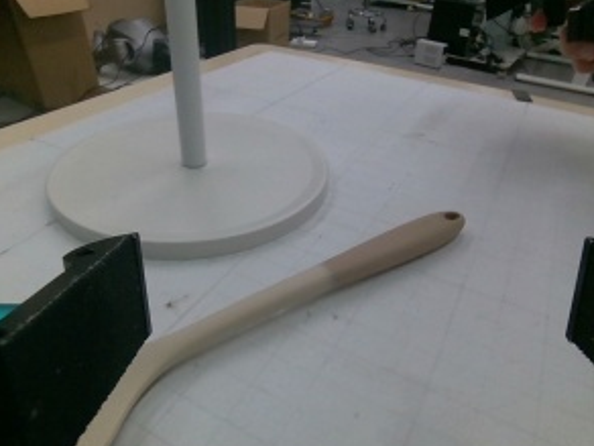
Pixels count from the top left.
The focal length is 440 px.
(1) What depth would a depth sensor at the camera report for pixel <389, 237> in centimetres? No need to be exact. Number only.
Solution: 27
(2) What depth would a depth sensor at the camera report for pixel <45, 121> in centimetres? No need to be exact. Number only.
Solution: 43
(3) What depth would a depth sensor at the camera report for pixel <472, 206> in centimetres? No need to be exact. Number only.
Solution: 34
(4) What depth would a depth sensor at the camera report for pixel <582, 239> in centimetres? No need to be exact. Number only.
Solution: 31
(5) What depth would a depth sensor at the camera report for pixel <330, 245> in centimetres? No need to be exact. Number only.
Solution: 29
